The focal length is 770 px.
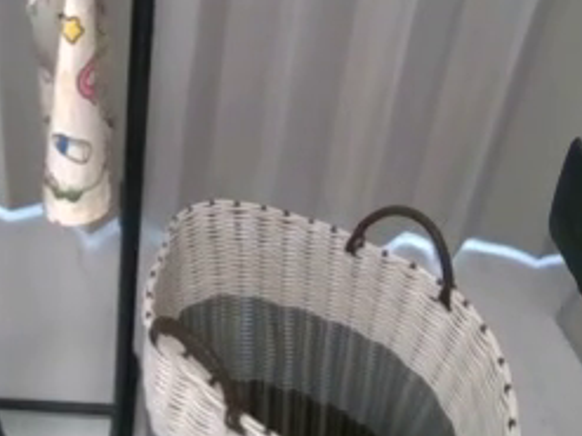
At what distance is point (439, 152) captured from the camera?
1.616 meters

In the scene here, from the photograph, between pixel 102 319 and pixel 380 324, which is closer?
pixel 380 324

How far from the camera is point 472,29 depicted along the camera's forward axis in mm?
1453

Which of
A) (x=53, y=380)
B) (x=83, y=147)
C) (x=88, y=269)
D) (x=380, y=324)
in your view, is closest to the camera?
(x=83, y=147)

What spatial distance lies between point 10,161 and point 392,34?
82.1cm

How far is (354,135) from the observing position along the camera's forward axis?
158.6 centimetres

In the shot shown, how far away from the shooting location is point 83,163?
0.659 meters

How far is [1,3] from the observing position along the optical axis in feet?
4.449

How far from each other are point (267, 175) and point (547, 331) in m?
0.650

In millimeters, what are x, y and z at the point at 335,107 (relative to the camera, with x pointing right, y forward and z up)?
(88, 1560, 227)

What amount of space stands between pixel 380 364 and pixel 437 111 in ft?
2.264

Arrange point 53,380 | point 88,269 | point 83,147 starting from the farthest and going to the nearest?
point 88,269 > point 53,380 > point 83,147

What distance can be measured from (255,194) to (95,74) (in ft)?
3.412

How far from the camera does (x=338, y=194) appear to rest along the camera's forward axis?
1.686 m

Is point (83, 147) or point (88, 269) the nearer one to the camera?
point (83, 147)

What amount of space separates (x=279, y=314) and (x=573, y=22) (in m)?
0.843

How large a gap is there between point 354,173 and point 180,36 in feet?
1.573

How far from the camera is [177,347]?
0.775 m

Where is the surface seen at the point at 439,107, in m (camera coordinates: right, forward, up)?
(0.295, 1.559, 0.224)

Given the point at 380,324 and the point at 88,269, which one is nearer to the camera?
the point at 380,324

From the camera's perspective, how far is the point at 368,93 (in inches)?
59.92

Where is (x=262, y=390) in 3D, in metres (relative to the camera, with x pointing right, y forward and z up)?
(-0.045, 1.155, -0.257)

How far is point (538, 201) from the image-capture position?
172.7cm
